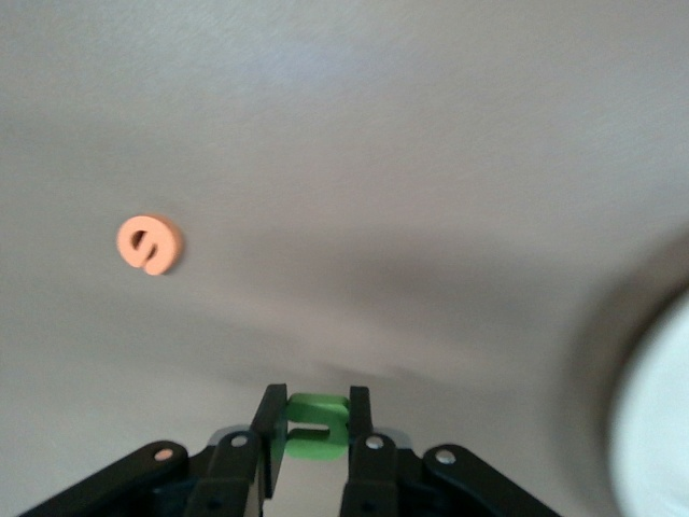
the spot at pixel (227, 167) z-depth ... 181 mm
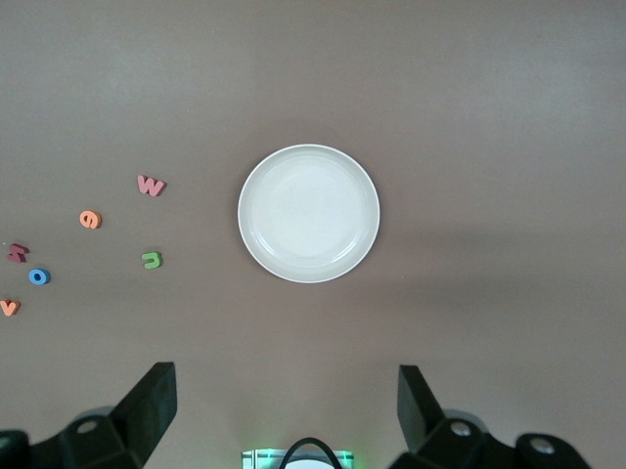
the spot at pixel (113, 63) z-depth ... 497 mm
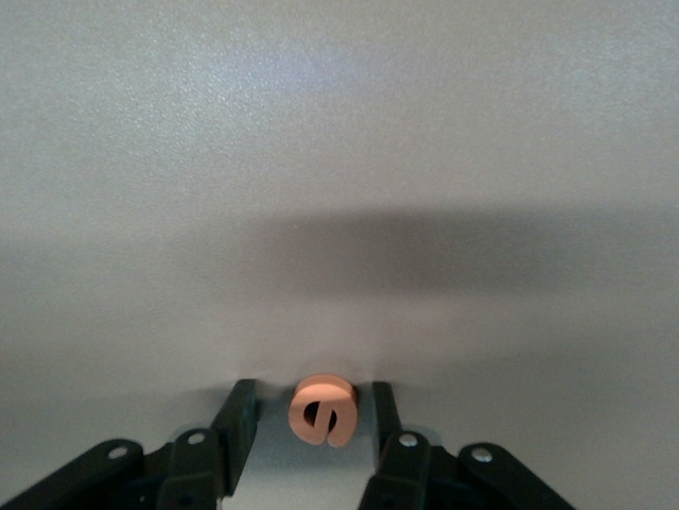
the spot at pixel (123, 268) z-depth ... 146 mm
